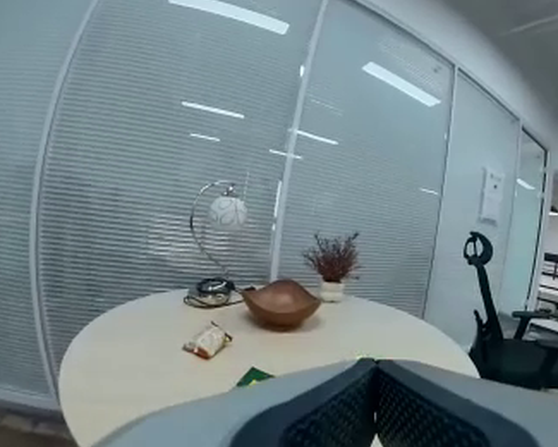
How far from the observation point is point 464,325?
5.564 ft

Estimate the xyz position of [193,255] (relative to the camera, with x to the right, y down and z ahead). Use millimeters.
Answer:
(-382, 136, 1189)

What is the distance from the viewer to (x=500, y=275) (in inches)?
71.05

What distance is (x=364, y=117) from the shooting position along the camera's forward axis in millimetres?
1331

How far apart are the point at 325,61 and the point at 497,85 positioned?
1.752m

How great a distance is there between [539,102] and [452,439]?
374.1 centimetres

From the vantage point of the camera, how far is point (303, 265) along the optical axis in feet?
4.271

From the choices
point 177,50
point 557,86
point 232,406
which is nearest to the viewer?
point 232,406

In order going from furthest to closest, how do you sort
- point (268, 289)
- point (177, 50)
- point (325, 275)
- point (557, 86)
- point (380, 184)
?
point (557, 86) > point (380, 184) > point (177, 50) > point (325, 275) > point (268, 289)

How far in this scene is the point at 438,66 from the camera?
4.739 ft

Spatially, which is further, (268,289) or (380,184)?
(380,184)

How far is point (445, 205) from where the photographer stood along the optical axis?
1.531m

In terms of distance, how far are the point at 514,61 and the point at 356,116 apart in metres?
2.241

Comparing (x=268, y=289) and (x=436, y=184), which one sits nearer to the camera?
(x=268, y=289)

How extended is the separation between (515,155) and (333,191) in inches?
81.03

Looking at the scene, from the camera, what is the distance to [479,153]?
1605 millimetres

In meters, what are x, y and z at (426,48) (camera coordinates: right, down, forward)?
(0.926, -1.252, 1.412)

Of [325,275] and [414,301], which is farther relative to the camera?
[414,301]

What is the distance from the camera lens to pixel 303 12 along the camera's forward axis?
1.208 metres

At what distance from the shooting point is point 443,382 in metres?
0.066

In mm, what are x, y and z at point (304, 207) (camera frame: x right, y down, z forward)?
(123, -81, 1287)

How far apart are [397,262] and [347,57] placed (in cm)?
124.2

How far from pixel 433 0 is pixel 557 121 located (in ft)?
8.326
